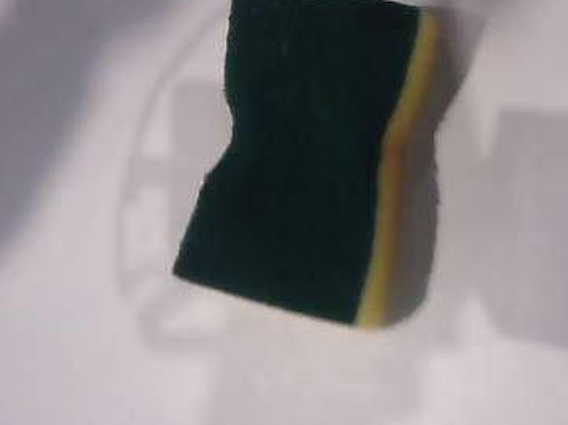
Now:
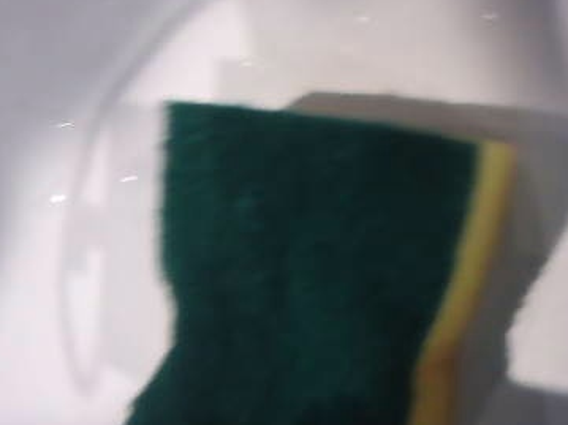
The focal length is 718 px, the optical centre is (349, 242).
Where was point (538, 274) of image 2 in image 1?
[451, 100]
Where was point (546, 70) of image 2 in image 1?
out of view
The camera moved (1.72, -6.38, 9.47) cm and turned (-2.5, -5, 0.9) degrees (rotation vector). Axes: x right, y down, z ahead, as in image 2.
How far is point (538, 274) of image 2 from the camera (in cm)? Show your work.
In image 1: (451, 100)
Lens distortion: small
With the camera's turn undone = (451, 100) rotated by (2.5, 5, -0.9) degrees = (515, 62)
Parallax in y = 62 - 274 = -212 px
Pixels from centre = 62 - 242 = -180 px
Depth = (focal length * move down - pixels from centre * move ahead) / parallax = (718 * (-6.38) - (-180) * 9.47) / (-212) = (-4580.84 - (-1704.6)) / (-212) = -2876.24 / (-212) = 13.6 cm
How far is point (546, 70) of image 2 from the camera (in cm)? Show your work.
In image 1: out of view, so can't triangulate
Depth by eye ≈ 13.6 cm
